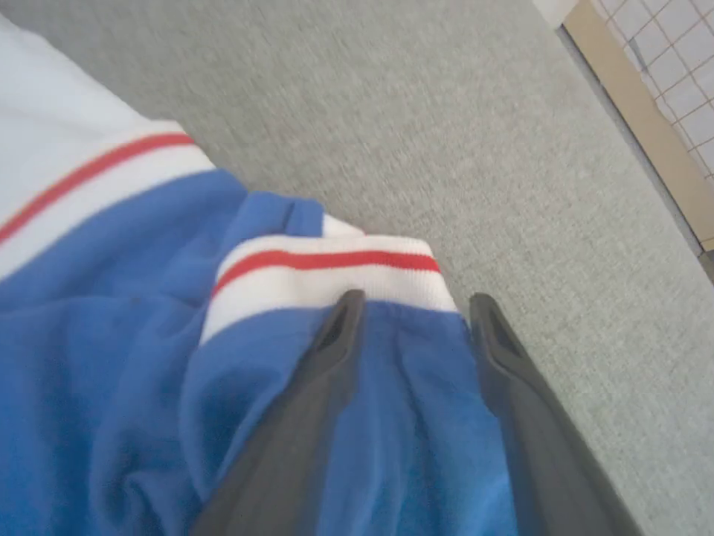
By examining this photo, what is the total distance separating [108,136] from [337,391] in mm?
92

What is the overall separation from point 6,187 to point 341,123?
0.09 m

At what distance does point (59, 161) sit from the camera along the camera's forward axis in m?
0.10

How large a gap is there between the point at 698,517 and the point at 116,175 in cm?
23.0

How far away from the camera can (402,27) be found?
5.77 inches

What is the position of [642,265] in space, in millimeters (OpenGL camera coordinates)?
(123, 1, -144)

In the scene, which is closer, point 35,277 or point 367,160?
point 35,277

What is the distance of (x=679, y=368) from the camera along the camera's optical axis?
0.445 ft

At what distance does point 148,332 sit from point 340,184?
7.1 cm

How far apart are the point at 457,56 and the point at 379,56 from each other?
0.114 ft

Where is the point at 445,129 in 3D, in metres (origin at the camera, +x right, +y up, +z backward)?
(0.034, 0.054, -0.139)

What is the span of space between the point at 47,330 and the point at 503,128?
0.522 ft

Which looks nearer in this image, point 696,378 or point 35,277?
point 35,277

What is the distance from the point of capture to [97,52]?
0.416ft

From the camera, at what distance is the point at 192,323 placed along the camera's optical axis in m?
0.10

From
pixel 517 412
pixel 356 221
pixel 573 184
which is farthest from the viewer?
pixel 573 184

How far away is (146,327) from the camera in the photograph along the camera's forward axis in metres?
0.10

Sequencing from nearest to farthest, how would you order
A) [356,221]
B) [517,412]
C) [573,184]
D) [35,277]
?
[517,412] < [35,277] < [356,221] < [573,184]

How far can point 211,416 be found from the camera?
84 mm

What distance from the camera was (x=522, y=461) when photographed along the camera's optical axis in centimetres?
6.4

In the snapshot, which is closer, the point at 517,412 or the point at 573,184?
the point at 517,412

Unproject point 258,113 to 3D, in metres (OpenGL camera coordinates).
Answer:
(-0.033, 0.053, -0.129)

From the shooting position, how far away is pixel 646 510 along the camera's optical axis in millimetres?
120
